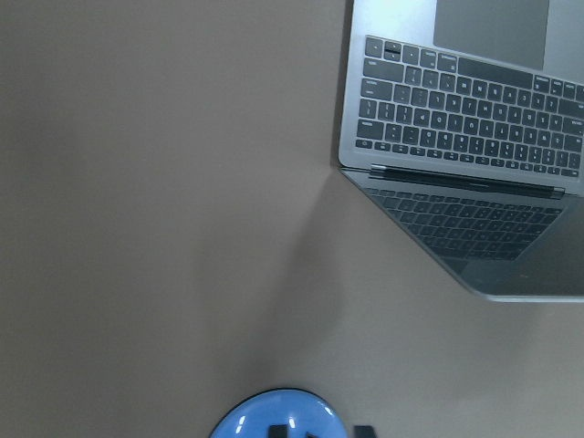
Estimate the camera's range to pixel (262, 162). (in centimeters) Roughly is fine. 37 cm
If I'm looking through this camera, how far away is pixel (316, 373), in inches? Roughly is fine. 16 in
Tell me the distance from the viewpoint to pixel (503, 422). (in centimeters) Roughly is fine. 47 cm
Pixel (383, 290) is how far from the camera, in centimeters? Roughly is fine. 42 cm
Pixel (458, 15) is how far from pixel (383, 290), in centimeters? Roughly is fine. 28 cm
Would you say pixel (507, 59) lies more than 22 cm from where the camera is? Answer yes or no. Yes
